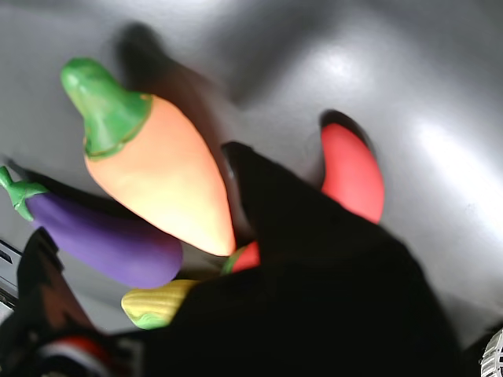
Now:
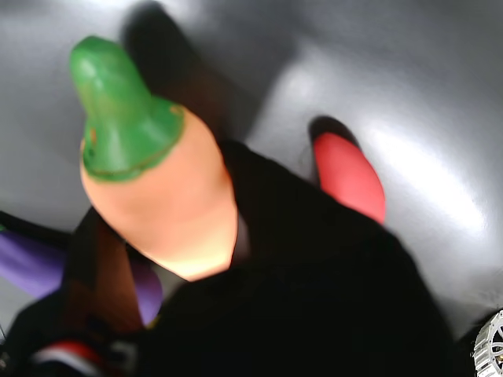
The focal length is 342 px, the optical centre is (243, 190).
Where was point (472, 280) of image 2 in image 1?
[483, 282]
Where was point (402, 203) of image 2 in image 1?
[407, 194]
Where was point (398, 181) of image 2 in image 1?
[402, 173]
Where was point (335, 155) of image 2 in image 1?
[341, 145]
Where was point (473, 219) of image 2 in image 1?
[480, 220]
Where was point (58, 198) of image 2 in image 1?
hidden
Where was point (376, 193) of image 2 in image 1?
[374, 180]
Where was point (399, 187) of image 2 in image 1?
[404, 178]
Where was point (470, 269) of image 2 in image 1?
[480, 270]
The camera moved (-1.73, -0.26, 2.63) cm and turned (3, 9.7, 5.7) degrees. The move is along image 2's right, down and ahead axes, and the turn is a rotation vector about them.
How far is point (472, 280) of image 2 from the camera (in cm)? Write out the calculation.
Same point in image 1: (483, 282)
Lens distortion: too large to triangulate
Estimated depth ≈ 21.7 cm
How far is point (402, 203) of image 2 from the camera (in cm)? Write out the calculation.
Same point in image 1: (407, 194)
Lens distortion: too large to triangulate
Estimated depth ≈ 14.6 cm
